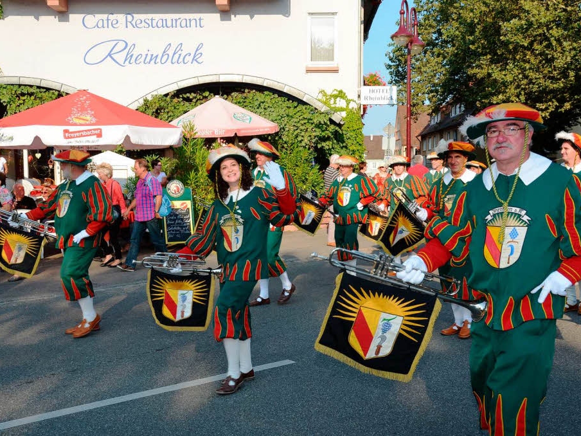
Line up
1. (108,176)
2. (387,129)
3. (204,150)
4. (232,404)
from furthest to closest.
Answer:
(387,129)
(204,150)
(108,176)
(232,404)

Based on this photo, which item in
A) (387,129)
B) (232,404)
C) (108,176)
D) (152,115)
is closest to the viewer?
(232,404)

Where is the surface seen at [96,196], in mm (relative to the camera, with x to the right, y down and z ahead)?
(-2066, -229, 5861)

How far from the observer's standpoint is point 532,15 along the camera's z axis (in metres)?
20.6

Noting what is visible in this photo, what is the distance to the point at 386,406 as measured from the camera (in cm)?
404

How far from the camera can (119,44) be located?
16402 millimetres

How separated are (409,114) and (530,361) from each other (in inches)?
535

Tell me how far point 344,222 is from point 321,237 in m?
6.07

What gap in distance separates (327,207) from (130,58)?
10.8 metres

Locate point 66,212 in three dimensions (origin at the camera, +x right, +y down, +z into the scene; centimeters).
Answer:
(-237, -6, 581)

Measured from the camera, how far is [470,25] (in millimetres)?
24620

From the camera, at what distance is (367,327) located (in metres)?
3.34

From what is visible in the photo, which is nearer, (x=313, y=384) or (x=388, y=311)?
(x=388, y=311)

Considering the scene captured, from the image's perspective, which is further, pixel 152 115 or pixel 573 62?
pixel 573 62

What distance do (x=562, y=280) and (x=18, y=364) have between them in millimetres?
4654

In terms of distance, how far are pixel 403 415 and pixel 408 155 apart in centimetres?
1229

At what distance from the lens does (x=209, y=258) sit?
1139 cm

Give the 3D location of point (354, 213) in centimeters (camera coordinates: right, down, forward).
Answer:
(93, -7, 799)

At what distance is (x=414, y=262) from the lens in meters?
2.93

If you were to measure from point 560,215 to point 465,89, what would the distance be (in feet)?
87.6

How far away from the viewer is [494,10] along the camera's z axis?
22.7m

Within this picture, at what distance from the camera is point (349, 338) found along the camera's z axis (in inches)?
136

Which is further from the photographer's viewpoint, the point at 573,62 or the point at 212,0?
the point at 573,62
